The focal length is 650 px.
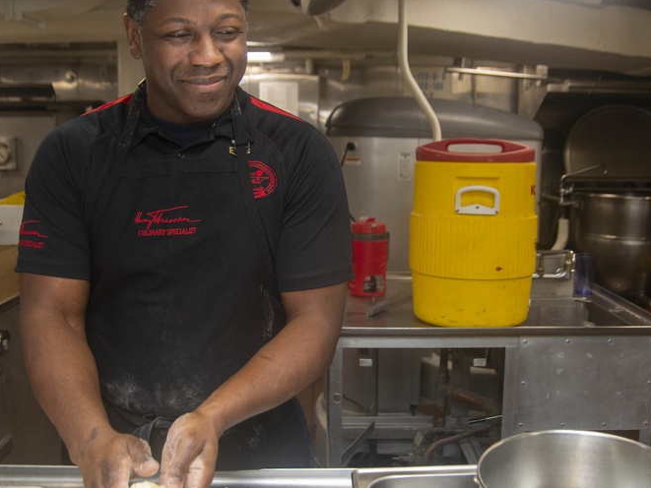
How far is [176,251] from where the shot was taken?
4.49ft

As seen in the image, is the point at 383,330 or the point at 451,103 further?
the point at 451,103

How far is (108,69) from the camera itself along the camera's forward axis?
5.78 metres

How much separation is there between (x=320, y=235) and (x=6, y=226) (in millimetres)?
2338

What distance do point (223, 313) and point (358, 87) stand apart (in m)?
4.11

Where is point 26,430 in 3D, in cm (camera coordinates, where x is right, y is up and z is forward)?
(-123, -77, 277)

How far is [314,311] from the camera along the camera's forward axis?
1339 mm

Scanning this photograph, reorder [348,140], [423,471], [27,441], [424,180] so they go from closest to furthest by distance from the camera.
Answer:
[423,471] → [424,180] → [27,441] → [348,140]

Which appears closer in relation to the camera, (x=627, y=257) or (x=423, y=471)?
(x=423, y=471)

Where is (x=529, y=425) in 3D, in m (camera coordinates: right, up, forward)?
(0.73, -0.65, 2.28)

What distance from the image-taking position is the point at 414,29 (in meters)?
3.61

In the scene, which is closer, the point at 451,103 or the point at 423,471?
the point at 423,471

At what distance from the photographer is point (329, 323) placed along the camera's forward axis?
1348mm

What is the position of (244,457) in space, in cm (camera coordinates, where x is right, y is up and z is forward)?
(-18, -48, 148)

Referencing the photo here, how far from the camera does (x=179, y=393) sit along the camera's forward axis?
1.43m

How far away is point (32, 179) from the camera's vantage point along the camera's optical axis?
1393 millimetres

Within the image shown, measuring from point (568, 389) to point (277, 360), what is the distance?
1.45 m

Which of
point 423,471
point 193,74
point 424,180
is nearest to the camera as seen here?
point 423,471

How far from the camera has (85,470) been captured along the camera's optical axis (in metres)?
1.00

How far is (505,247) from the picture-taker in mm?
2139

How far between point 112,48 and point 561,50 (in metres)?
3.54

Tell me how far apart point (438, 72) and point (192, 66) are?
4054 mm

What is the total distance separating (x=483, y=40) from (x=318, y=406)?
92.8 inches
